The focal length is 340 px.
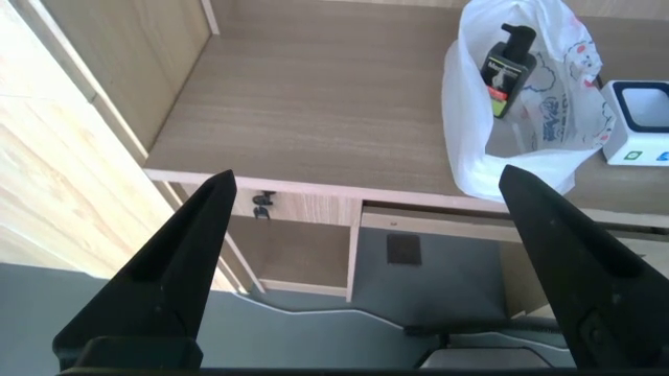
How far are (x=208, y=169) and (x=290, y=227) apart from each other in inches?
24.25

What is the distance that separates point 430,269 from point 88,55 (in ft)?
3.429

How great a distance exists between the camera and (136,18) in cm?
44.5

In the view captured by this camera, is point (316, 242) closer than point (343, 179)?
No

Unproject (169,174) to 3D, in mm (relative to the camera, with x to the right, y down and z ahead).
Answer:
(-222, -26, 481)

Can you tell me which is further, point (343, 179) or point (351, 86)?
point (351, 86)

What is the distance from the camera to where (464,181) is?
418mm

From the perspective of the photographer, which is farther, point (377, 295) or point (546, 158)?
point (377, 295)

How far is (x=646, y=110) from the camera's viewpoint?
461mm

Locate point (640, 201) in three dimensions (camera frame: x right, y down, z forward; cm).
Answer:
(41.4, 0.9, 45.2)

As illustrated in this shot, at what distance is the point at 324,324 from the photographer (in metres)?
1.049

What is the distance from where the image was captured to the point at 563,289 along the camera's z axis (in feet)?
0.309

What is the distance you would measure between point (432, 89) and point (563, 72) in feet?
0.638

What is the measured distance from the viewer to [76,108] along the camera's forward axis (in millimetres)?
405

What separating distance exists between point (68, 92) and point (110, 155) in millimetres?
113

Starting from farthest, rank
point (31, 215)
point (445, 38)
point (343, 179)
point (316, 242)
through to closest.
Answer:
point (316, 242), point (31, 215), point (445, 38), point (343, 179)

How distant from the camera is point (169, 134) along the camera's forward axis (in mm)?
512

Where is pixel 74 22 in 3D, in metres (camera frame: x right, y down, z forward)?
(-0.263, -0.177, 0.355)

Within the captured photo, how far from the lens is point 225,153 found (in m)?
0.493

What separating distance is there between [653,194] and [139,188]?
2.441 ft

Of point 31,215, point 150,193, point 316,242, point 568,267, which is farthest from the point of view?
point 316,242

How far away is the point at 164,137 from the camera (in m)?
0.509

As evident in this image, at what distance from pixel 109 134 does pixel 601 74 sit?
78.1cm
